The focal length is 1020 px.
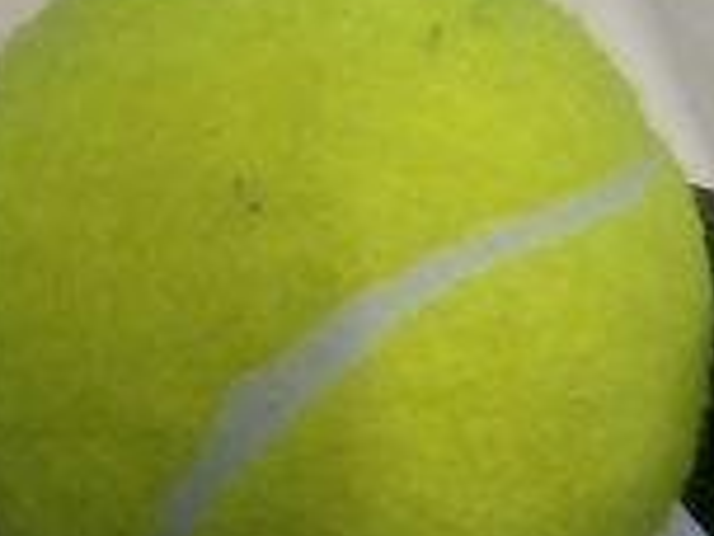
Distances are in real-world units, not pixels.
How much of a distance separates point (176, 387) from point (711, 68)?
0.28 m

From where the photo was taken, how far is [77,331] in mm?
66

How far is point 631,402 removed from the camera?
2.92 inches

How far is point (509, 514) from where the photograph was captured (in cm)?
6.9

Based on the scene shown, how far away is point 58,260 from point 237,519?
0.81 inches

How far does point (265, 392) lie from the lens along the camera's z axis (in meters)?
0.06

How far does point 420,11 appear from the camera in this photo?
0.243 feet

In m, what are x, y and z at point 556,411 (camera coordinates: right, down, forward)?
(0.013, 0.009, 0.070)

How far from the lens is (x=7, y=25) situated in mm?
270

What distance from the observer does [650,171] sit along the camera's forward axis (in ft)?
0.26

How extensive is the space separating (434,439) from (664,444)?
0.068 feet

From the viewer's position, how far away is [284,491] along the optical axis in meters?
0.07

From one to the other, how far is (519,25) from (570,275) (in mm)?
19

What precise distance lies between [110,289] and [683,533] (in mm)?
242

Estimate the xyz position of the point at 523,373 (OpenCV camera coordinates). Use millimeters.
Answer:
(10, 7, 68)

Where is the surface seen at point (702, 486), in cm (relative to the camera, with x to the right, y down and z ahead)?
(3.1, 2.0, 9.7)

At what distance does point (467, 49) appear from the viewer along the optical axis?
74mm
